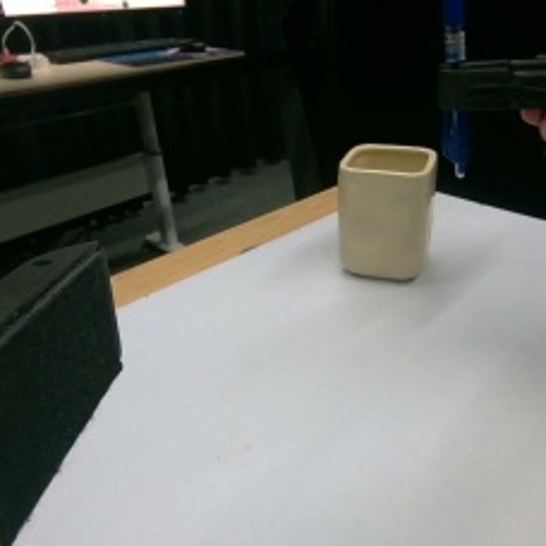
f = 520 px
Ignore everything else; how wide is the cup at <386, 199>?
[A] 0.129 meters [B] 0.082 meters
B
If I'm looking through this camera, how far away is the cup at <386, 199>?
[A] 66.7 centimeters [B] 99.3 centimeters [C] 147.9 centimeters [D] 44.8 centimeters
D
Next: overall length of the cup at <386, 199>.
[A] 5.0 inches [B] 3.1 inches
A
